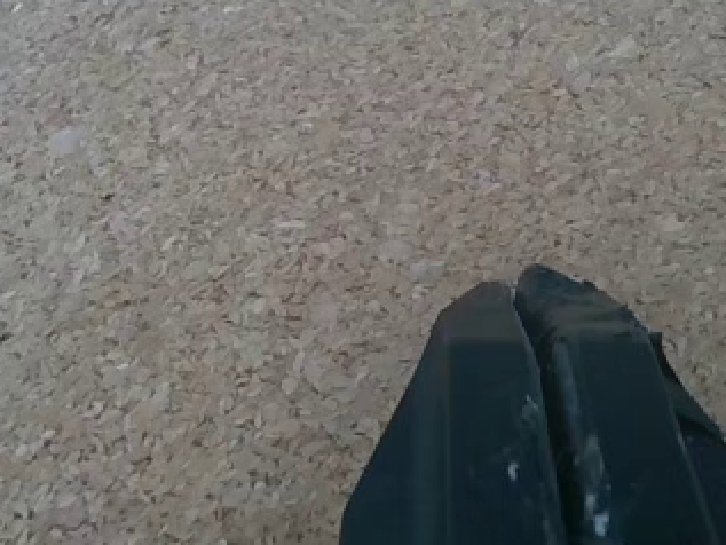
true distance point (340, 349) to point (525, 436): 0.043 m.
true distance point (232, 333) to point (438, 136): 0.041 m.
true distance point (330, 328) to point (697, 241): 0.048 m.
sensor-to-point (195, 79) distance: 0.143 m.
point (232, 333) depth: 0.113 m.
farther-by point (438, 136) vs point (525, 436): 0.060 m.
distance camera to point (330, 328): 0.111 m.
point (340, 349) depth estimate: 0.109 m.
